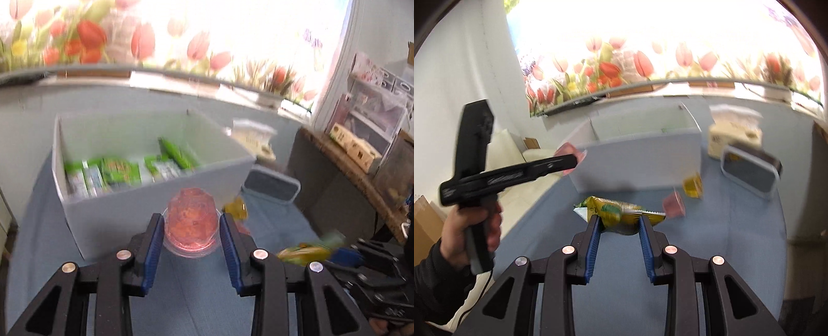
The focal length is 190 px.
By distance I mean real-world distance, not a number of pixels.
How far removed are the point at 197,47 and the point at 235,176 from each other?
0.357 meters

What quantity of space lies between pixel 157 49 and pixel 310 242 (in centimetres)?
56.9

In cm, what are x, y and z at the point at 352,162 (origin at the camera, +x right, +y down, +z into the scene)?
(57.0, -2.0, 57.9)

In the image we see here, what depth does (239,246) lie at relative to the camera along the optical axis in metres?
0.088

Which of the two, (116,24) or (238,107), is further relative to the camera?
(238,107)

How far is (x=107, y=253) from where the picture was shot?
0.215 m

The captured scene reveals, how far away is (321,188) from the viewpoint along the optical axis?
118.3 cm

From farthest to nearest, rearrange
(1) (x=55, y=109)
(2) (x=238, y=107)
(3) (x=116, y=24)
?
(2) (x=238, y=107) → (1) (x=55, y=109) → (3) (x=116, y=24)

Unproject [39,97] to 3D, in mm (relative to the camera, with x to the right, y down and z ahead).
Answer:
(-447, -197, 337)

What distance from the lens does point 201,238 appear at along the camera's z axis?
111 mm

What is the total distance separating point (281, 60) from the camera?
1.792 ft

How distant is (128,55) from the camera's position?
0.369 meters

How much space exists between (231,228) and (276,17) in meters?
0.628

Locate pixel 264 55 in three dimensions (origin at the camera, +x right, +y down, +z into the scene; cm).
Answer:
(18.9, -35.6, 51.1)

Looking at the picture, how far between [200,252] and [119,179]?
250mm

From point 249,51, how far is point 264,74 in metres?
0.107

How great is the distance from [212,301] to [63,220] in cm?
25.2

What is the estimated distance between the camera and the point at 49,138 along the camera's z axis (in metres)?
0.416

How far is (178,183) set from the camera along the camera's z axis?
0.218m

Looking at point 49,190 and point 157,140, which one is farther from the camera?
point 157,140

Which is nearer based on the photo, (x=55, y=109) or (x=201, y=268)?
(x=201, y=268)

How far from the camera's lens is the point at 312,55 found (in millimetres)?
574

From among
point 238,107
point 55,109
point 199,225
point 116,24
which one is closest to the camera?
point 199,225
